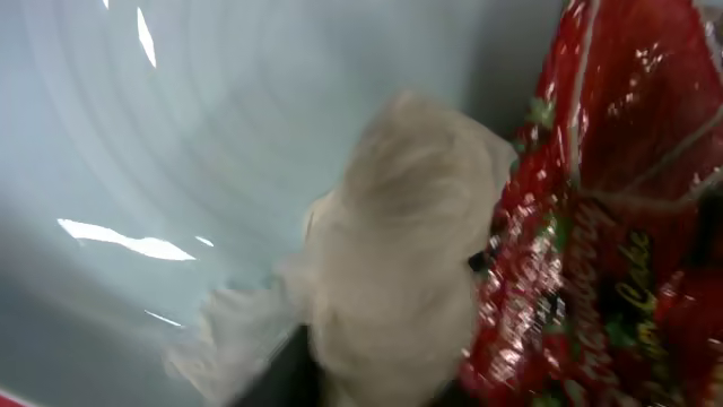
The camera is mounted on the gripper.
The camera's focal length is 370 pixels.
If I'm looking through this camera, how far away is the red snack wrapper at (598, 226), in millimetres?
74 millimetres.
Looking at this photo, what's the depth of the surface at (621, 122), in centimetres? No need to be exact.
7 centimetres.
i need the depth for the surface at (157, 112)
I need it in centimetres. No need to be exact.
8 centimetres.
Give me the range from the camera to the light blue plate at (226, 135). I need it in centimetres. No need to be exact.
8 centimetres.
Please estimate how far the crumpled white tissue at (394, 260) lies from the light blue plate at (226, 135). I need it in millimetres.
47 millimetres.
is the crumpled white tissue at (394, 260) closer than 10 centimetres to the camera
Yes.
